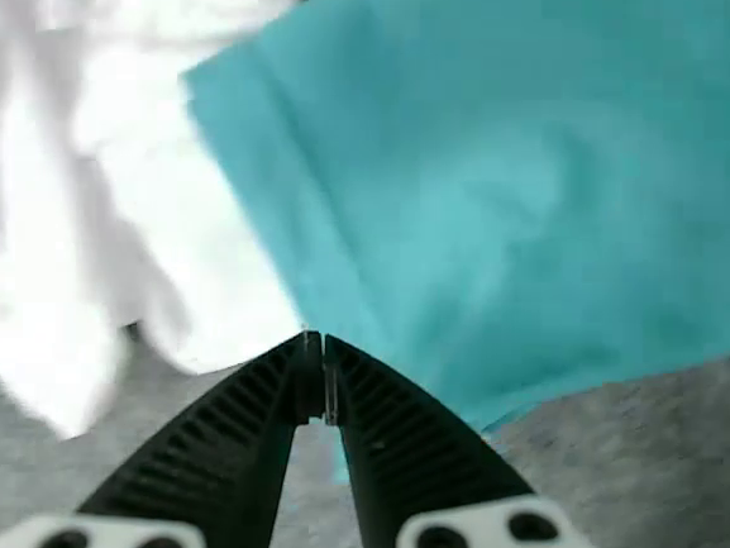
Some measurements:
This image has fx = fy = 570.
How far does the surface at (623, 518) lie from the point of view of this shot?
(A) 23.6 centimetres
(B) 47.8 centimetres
(A) 23.6 centimetres
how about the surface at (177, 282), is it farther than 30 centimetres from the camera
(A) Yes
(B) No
(B) No
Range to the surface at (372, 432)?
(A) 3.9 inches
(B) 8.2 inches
(A) 3.9 inches
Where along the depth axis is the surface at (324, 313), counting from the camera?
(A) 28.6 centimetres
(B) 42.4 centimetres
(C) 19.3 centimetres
(C) 19.3 centimetres
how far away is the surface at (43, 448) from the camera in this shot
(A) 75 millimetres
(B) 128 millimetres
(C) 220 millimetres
(C) 220 millimetres
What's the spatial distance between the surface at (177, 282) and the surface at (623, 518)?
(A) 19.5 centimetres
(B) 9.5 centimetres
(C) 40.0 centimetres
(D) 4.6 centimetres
(A) 19.5 centimetres
